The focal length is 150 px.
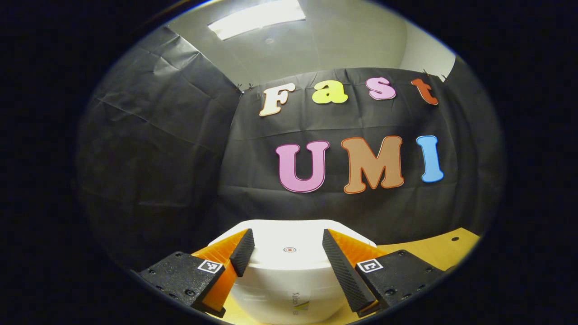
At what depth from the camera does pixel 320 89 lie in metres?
0.78

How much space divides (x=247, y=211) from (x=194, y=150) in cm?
52.3

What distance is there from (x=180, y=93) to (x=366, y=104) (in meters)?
1.01

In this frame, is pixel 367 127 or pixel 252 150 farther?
pixel 252 150

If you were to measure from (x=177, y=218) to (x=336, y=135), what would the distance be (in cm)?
97.4

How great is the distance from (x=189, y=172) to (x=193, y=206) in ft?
0.71

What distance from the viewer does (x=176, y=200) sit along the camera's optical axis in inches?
21.12

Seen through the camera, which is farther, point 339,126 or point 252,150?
point 252,150

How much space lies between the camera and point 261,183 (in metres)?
0.82

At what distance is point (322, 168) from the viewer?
0.69 metres

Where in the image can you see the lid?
(289, 241)

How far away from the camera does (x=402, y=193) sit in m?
0.52

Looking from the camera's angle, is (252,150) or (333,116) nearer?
(333,116)

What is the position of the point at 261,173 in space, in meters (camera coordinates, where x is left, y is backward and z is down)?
(0.164, -0.835, 0.068)

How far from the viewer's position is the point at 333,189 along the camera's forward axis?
2.173 ft

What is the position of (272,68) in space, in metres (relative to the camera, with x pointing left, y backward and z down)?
(0.251, -1.688, -1.609)

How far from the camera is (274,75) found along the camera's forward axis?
1.83 m

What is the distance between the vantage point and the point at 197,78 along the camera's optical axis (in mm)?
570
